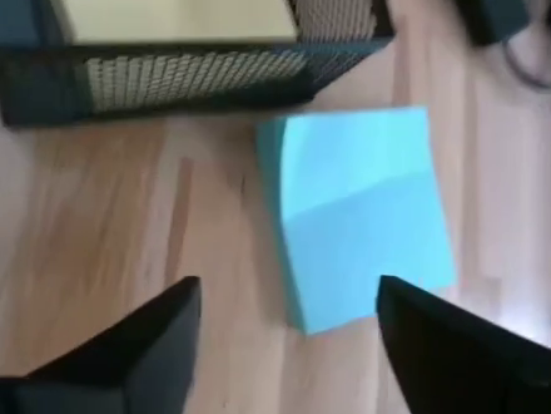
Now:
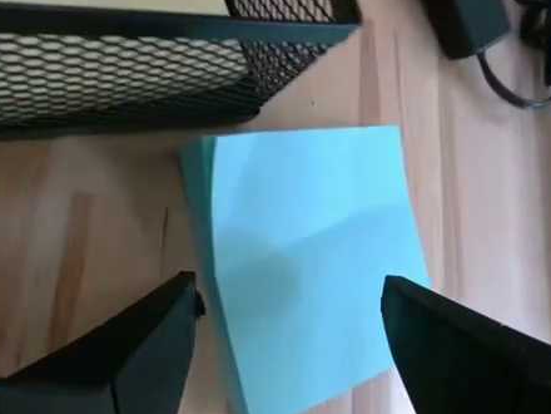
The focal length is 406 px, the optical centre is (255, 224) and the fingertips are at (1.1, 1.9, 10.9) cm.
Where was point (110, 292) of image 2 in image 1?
[207, 230]
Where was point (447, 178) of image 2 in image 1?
[469, 150]
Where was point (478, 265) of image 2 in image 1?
[493, 223]
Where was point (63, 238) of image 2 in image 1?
[174, 190]
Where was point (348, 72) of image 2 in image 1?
[385, 59]
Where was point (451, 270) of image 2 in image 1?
[468, 221]
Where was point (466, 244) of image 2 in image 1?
[483, 204]
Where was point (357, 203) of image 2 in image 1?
[390, 169]
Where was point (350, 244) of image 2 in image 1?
[384, 203]
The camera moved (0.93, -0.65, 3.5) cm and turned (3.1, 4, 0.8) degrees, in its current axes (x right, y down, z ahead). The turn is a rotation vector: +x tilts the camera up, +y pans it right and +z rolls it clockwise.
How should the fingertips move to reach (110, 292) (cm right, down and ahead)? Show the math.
In image 1: (207, 230)
Lens distortion: small
Without the rotation = (207, 230) rotated by (-3.1, -4, -0.8) degrees = (178, 253)
Shift in x = 178 − 110 = 68 px
Pixels from centre = 178 − 255 = -77 px
Depth = (focal length × move right − pixels from centre × move ahead) / shift = (406 × 0.93 − (-77) × 3.5) / 68 = (377.58 − (-269.5)) / 68 = 647.08 / 68 = 9.5 cm
Right of the camera = (x − centre x) × depth / focal length = (110 − 255) × 9.5 / 406 = -3.4 cm
Down from the camera = (y − centre y) × depth / focal length = (292 − 224) × 9.5 / 406 = 1.6 cm
From the fingertips = (right, down, depth) − fingertips = (-3.4, 1.6, 9.5) − (1.1, 1.9, 10.9) = (-4.5, -0.3, -1.4) cm
Would closing now pinch that exact spot? maybe
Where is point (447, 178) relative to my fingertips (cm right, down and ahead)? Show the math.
In image 1: (469, 150)
Lens distortion: small
Without the rotation = (469, 150) rotated by (-3.1, -4, -0.8) degrees = (432, 172)
Shift in x = 432 − 447 = -15 px
Pixels from centre = 432 − 255 = 177 px
Depth = (focal length × move right − pixels from centre × move ahead) / shift = (406 × 0.93 − 177 × 3.5) / (-15) = (377.58 − 619.5) / (-15) = -241.92 / (-15) = 16.1 cm
Right of the camera = (x − centre x) × depth / focal length = (447 − 255) × 16.1 / 406 = 7.6 cm
Down from the camera = (y − centre y) × depth / focal length = (178 − 224) × 16.1 / 406 = -1.8 cm
From the fingertips = (right, down, depth) − fingertips = (7.6, -1.8, 16.1) − (1.1, 1.9, 10.9) = (6.5, -3.7, 5.2) cm
Would closing now pinch that exact spot? no
